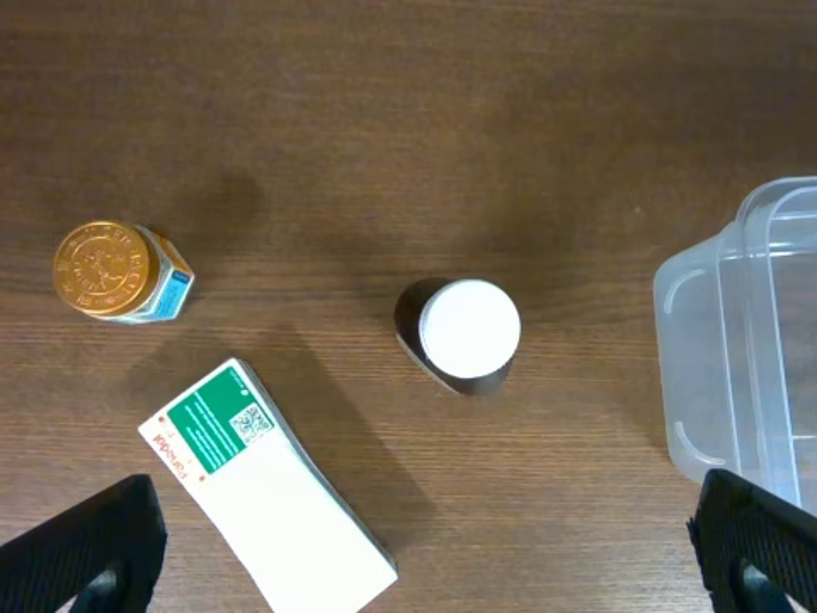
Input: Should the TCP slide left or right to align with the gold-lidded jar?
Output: Left.
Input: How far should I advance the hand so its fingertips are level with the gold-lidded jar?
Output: Approx. 5.4 inches.
